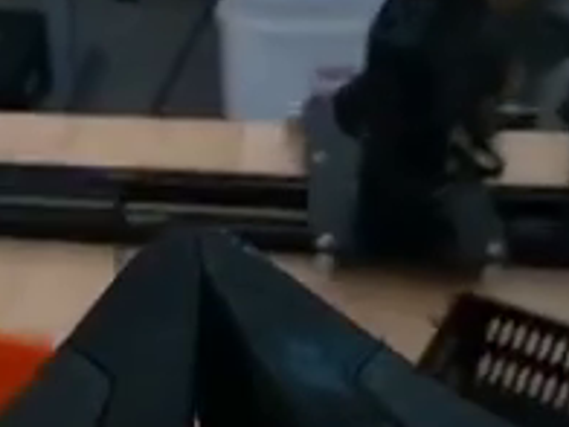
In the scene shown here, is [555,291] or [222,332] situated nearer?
[222,332]

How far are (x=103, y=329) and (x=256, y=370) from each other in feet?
0.04

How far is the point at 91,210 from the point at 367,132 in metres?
0.20

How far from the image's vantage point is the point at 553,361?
1.800 ft

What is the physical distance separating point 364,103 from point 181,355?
1.790 ft

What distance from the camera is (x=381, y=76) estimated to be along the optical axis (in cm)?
59.0

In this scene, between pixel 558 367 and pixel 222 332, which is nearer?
pixel 222 332

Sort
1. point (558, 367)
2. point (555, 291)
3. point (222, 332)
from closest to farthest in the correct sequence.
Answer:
1. point (222, 332)
2. point (558, 367)
3. point (555, 291)

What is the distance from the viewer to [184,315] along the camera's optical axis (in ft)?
0.27

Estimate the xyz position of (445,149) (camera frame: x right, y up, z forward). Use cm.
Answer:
(9.8, 4.2, 61.8)

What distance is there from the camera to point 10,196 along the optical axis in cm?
67.5

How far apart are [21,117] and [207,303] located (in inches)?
29.23

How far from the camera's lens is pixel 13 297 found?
603 millimetres

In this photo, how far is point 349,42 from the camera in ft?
6.45

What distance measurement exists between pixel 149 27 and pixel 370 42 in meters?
2.64

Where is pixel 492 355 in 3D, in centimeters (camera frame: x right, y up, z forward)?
(11.2, -7.8, 56.3)

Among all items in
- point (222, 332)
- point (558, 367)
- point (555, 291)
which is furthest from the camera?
point (555, 291)

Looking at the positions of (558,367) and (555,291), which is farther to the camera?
(555,291)

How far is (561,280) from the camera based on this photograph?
66.1 cm

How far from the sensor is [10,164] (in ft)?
2.35

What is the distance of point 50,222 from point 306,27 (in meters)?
1.37

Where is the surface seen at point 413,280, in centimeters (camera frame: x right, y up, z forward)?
(8.1, -4.2, 64.9)

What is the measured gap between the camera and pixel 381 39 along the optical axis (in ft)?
1.90
